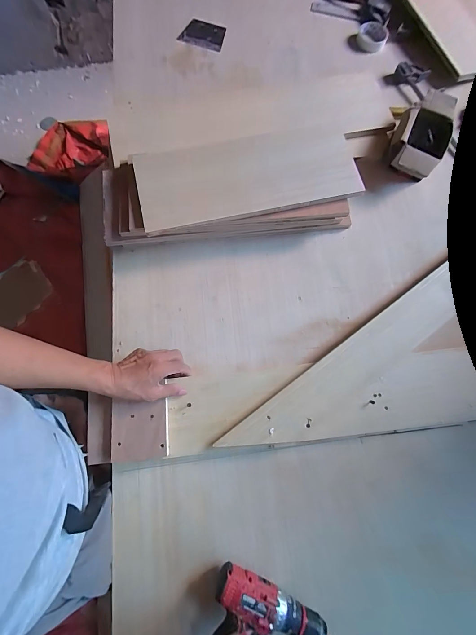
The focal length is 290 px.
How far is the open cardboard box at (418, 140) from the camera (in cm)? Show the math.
Edges: (444, 92), (405, 175)
Actual span: about 22.4 cm
Span in pixels = sqrt((444 - 405)^2 + (175 - 92)^2) = 92 px
Distance = focal length * actual span / span in pixels = 290 * 22.4 / 92 = 70.6 cm
